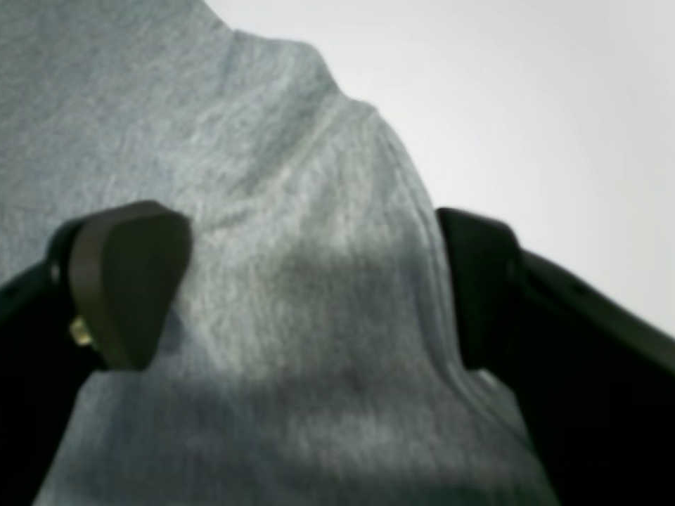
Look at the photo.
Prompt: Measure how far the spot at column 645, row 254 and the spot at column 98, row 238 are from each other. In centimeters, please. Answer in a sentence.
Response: It comes to 14.6 cm.

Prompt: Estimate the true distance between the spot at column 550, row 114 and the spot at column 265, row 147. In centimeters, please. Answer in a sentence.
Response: It's about 9.8 cm.

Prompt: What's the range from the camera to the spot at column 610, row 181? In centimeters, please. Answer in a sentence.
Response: The depth is 13.1 cm.

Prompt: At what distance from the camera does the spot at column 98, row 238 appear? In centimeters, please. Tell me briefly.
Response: 6.7 cm.

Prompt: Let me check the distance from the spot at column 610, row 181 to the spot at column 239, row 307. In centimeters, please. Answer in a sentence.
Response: They're about 12.2 cm apart.

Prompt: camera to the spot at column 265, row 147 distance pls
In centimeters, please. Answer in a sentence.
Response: That's 11.4 cm.

